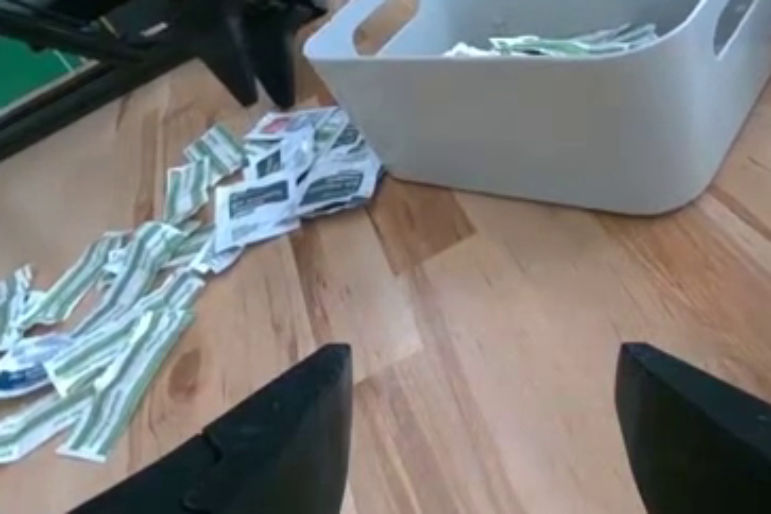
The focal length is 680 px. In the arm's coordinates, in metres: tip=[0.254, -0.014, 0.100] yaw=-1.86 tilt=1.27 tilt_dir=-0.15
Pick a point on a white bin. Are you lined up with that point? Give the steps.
White bin: at (593, 132)
Spot straight below the gripper: below the picture
Offset right in the picture ≈ 0.029 m
Offset up in the picture ≈ 0.156 m
Picture right, in the arm's axes = (cos(yaw), sin(yaw)) = (cos(-1.86), sin(-1.86)) = (-0.285, -0.958)
Picture up, in the arm's axes = (-sin(yaw), cos(yaw)) = (0.958, -0.285)
Move = offset right × picture right + offset up × picture up = 0.029 × (-0.285, -0.958) + 0.156 × (0.958, -0.285) = (0.141, -0.072) m
Goal = tip + move = (0.254, -0.014) + (0.141, -0.072) = (0.395, -0.086) m
Length of the move = √(0.141² + (-0.072)²) = 0.158 m
Lined up (within 0.02 m)? 0.158 ≥ 0.02, so no
